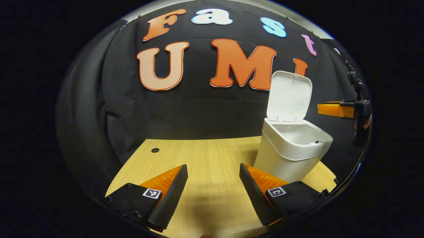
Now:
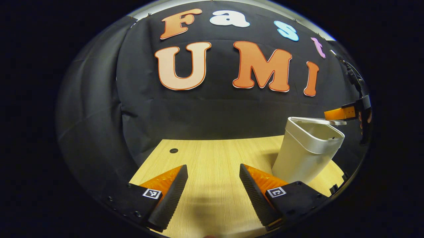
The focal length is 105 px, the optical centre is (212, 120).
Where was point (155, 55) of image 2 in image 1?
[137, 56]
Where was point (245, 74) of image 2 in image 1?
[223, 73]
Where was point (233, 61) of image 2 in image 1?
[211, 60]
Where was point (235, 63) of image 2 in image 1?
[213, 62]
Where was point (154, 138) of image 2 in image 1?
[137, 138]
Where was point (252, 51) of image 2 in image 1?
[231, 49]
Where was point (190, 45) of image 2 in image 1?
[169, 45]
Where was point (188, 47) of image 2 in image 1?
[167, 47]
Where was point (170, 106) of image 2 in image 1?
[151, 107]
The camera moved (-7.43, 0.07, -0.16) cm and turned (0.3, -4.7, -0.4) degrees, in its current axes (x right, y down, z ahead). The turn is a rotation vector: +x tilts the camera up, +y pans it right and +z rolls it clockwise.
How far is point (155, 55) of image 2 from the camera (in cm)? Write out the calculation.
In image 1: (137, 56)
Lens distortion: too large to triangulate
Depth ≈ 40.7 cm
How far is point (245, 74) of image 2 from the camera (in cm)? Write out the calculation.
In image 1: (223, 73)
Lens distortion: too large to triangulate
Depth ≈ 48.4 cm
